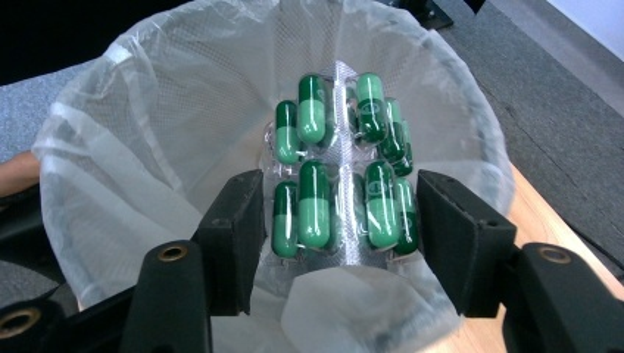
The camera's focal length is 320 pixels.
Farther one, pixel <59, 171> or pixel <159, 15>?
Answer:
pixel <159, 15>
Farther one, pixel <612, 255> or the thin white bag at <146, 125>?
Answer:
pixel <612, 255>
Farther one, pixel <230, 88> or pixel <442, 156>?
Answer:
pixel <230, 88>
